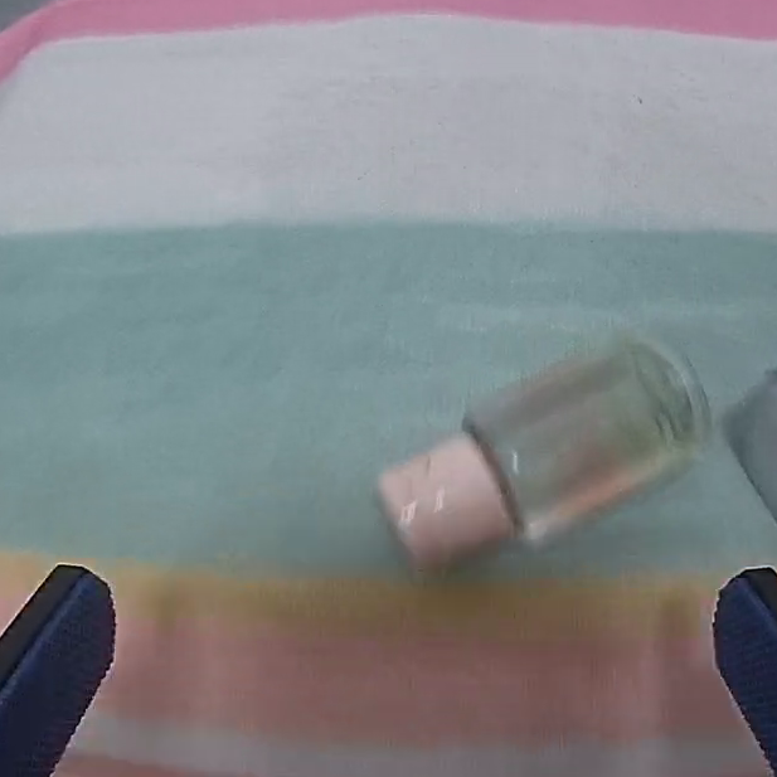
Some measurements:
**Along the viewing direction, how far away is the pink cap in cm? Round it. Answer in a sentence.**
It's 13 cm away.

**What's the minimum gripper opening that fits around the pink cap in cm? Round it. Tell me briefly.**
Something like 2 cm.

